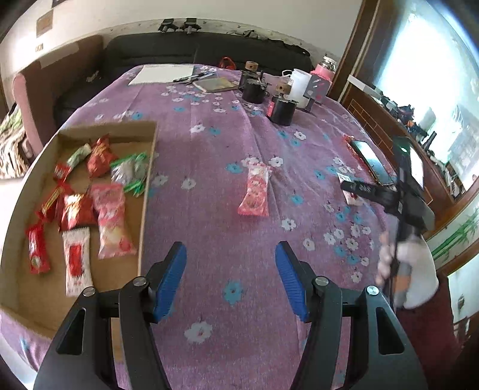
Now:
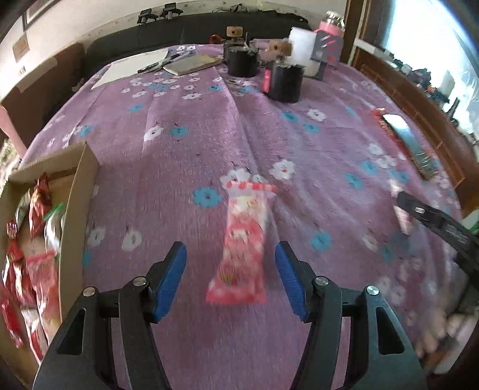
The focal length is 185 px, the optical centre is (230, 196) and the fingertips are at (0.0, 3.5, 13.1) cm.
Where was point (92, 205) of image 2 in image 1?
[155, 163]
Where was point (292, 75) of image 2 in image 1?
[288, 108]
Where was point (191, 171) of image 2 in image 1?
[224, 154]
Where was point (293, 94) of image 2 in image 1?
[287, 120]
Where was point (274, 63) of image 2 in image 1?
[278, 98]
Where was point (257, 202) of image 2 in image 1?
[263, 171]
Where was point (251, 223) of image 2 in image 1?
[261, 179]
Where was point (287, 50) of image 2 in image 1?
[288, 90]
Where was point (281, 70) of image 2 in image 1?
[281, 103]
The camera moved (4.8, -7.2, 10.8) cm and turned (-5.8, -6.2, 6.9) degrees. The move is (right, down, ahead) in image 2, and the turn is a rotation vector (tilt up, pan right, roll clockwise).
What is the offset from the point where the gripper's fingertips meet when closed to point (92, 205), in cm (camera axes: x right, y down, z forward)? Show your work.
Same point in image 1: (155, 163)
Lens distortion: too large to triangulate
Depth ~ 14.5 cm
Right of the camera ~ -13.6 cm
Down from the camera ~ 0.8 cm
From the fingertips = (right, down, depth) - fingertips = (-13.6, 0.8, 14.5) - (0.0, 3.5, 13.1) = (-13.6, -2.7, 1.4) cm
If I closed now, would that point be between the fingertips? no
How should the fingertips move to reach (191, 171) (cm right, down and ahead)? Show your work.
Same point in image 1: (224, 154)
Lens distortion: small
Corrected for the turn = (224, 154) rotated by (5.8, 6.2, -6.9) degrees = (238, 134)
Parallax in x = 238 - 191 = 47 px
Pixels from centre = 238 - 230 = 8 px
Depth = (focal length * move right - pixels from centre * move ahead) / parallax = (185 * 4.8 - 8 * 10.8) / 47 = (888 - 86.4) / 47 = 801.6 / 47 = 17.1 cm
Right of the camera = (x - centre x) * depth / focal length = (191 - 230) * 17.1 / 185 = -3.6 cm
Down from the camera = (y - centre y) * depth / focal length = (171 - 196) * 17.1 / 185 = -2.3 cm
From the fingertips = (right, down, depth) - fingertips = (-3.6, -2.3, 17.1) - (0.0, 3.5, 13.1) = (-3.6, -5.8, 4.0) cm
If I closed now, would that point be between the fingertips? no
